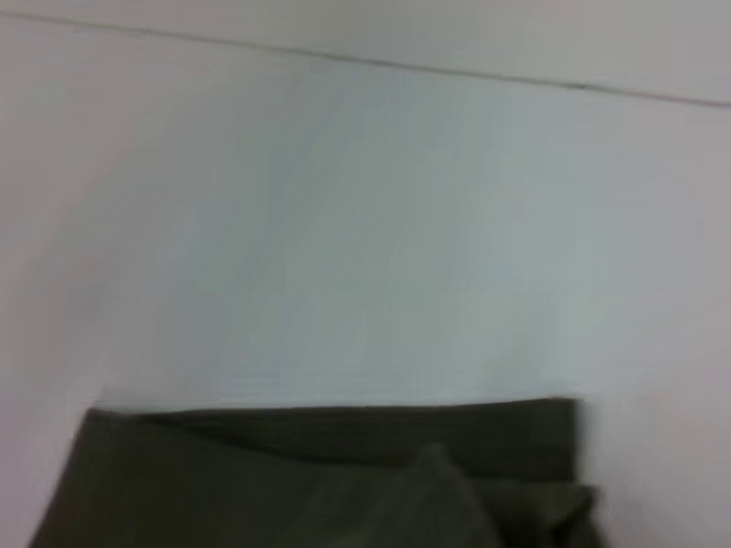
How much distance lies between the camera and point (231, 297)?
1.148 feet

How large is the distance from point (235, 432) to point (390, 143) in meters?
0.168

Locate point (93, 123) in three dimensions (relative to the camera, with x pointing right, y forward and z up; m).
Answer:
(-0.175, 0.437, 0.095)

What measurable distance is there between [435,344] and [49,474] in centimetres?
19.1

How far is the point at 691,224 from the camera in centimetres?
30.6

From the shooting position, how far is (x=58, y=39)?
0.487 m

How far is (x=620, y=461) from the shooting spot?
0.884 ft

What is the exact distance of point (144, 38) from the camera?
0.463m

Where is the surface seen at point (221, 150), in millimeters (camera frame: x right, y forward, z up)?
(-87, 399, 73)

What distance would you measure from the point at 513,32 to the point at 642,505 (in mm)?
251

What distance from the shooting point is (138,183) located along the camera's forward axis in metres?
0.403

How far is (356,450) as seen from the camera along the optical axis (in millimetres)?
291

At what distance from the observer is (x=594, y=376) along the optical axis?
28.7 centimetres

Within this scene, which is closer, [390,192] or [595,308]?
[595,308]

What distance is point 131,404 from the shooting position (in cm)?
33.4

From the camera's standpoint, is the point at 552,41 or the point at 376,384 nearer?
the point at 376,384

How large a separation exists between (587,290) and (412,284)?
0.257 feet

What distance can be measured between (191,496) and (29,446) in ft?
0.319

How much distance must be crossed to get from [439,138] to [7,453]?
26.6cm

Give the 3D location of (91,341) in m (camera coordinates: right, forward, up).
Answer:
(-0.145, 0.358, -0.034)
